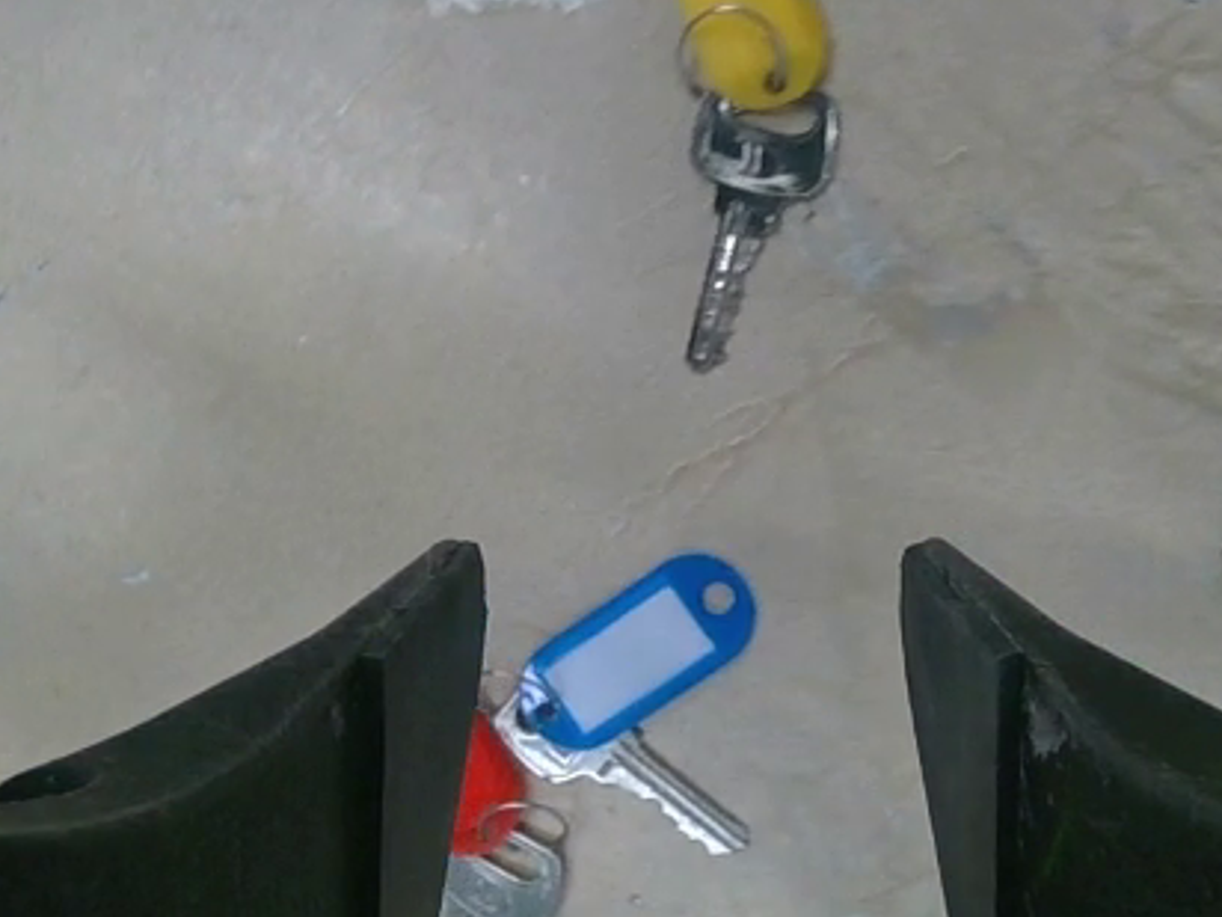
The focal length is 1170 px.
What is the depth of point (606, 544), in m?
0.219
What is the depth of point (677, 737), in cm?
22.2
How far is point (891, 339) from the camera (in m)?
0.209
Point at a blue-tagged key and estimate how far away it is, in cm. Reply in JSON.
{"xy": [642, 648], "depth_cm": 21.7}
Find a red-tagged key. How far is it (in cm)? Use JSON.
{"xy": [490, 802], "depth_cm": 22.2}
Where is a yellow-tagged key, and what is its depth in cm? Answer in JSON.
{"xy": [754, 51], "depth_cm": 19.9}
